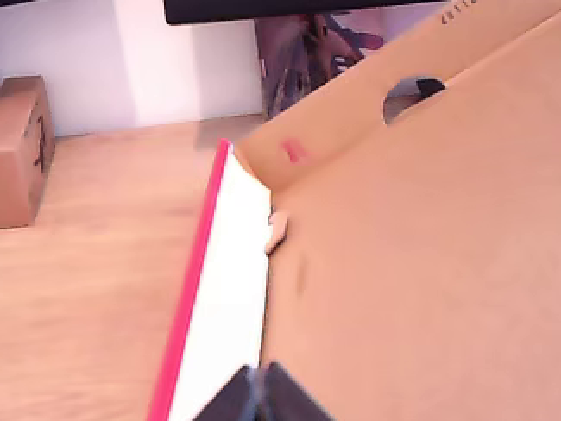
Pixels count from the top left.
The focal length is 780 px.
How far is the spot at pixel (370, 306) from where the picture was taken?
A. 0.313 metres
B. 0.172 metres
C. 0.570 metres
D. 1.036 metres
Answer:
A. 0.313 metres
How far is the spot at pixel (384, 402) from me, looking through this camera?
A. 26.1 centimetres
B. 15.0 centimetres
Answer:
A. 26.1 centimetres
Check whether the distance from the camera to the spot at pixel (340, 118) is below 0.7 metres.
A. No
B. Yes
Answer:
B. Yes
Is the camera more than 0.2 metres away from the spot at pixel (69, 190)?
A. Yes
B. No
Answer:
A. Yes
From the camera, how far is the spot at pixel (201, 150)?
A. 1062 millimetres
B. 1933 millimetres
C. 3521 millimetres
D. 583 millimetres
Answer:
D. 583 millimetres
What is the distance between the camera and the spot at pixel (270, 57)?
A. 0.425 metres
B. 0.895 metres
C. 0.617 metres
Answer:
C. 0.617 metres
